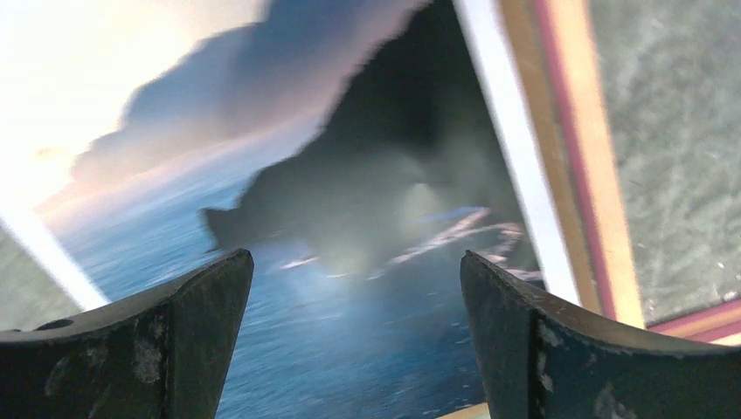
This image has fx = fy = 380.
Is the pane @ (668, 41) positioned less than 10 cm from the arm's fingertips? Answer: nope
